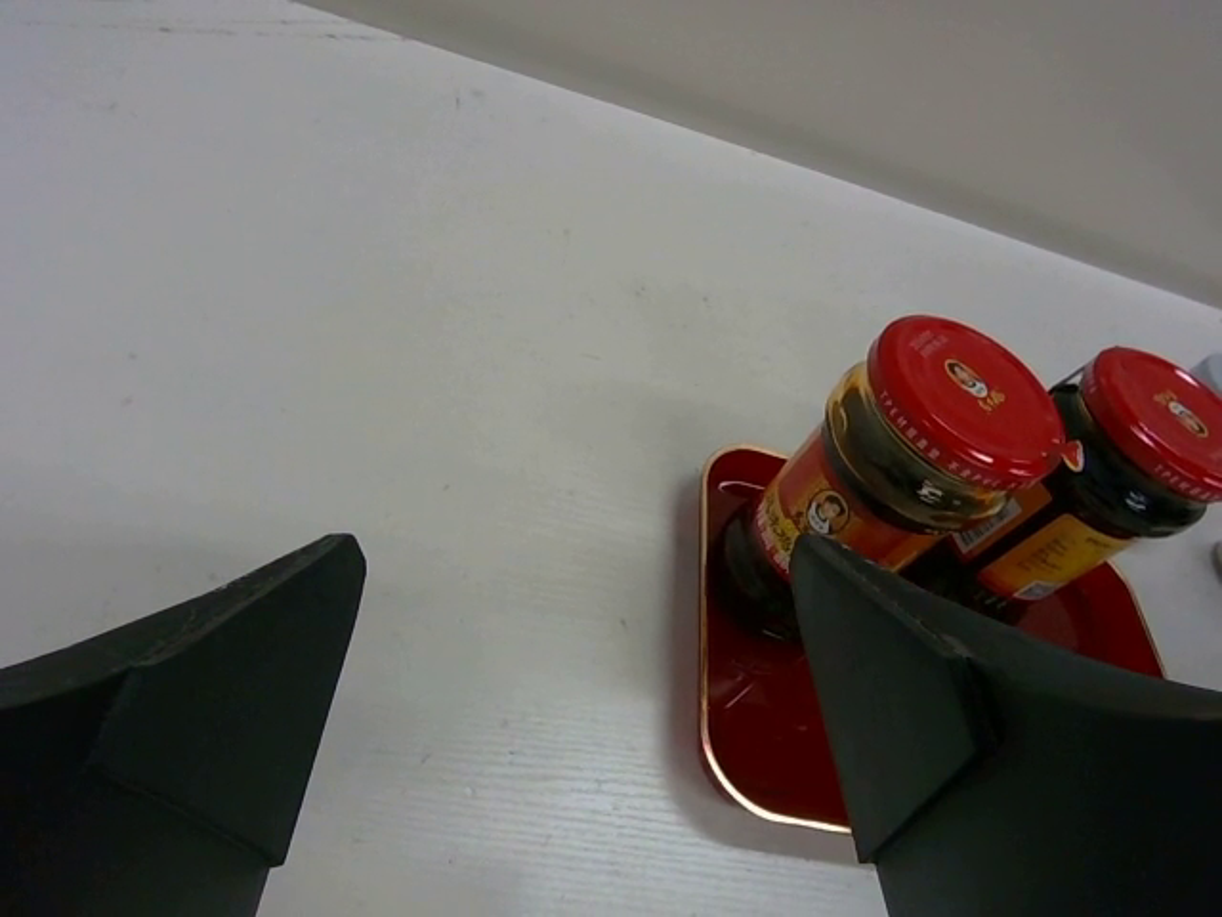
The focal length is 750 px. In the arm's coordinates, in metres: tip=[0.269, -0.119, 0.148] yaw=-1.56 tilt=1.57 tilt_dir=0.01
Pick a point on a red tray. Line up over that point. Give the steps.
Red tray: pixel (760, 721)
Where the gripper would land: (452, 761)
Error right in the picture ≈ 0.114 m
Error up in the picture ≈ 0.024 m
Picture right, in the arm's axes = (cos(yaw), sin(yaw)) = (cos(-1.56), sin(-1.56)) = (0.011, -1.000)
Picture up, in the arm's axes = (-sin(yaw), cos(yaw)) = (1.000, 0.011)
Move = error right × picture right + error up × picture up = 0.114 × (0.011, -1.000) + 0.024 × (1.000, 0.011) = (0.025, -0.114) m
New position = tip + move = (0.269, -0.119) + (0.025, -0.114) = (0.294, -0.233) m
Length of the move = √(0.025² + (-0.114)²) = 0.117 m
Lined up before moving (within 0.02 m)? 0.117 ≥ 0.02, so no
